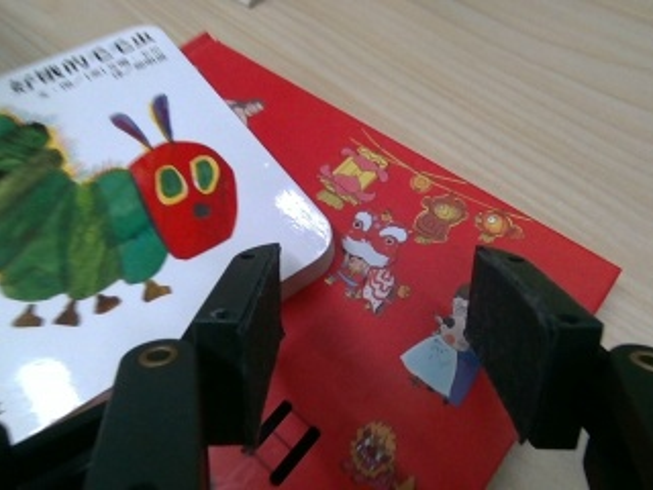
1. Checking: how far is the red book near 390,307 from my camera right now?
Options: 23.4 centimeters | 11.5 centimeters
11.5 centimeters
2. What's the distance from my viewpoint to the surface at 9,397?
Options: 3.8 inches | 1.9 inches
3.8 inches
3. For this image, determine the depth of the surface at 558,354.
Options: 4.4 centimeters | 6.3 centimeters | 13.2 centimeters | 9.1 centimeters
6.3 centimeters
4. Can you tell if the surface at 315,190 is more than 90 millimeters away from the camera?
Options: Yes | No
Yes
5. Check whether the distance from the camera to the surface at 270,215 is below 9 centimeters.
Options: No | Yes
No
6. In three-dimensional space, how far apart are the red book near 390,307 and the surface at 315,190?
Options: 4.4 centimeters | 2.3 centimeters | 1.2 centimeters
4.4 centimeters
